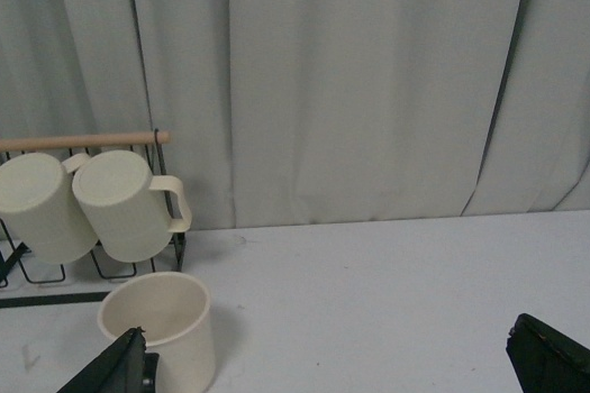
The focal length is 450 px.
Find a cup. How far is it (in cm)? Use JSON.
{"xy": [165, 303], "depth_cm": 42.6}
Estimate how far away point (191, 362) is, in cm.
36.8
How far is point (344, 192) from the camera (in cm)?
61.8
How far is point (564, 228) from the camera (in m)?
0.63
